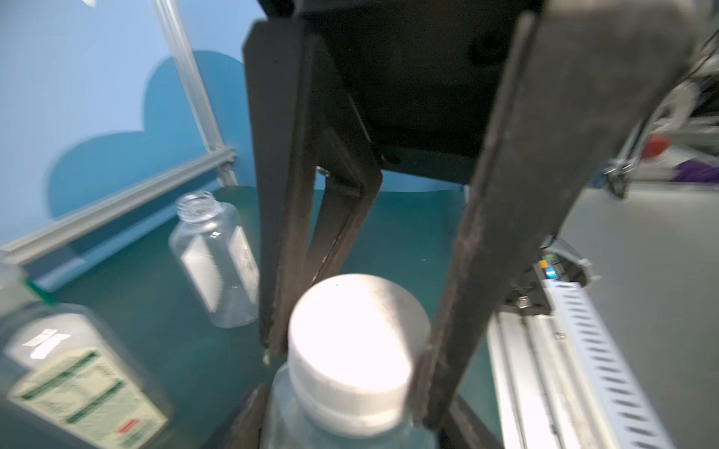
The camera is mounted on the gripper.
what is distance of the round white cap at column 354, row 342 to the camera 6.5 centimeters.
Is point column 125, row 231 nearer than 32 centimeters to the camera or not? Nope.
How far is point column 131, row 428 from me, looking through this camera? 20.3 centimeters.
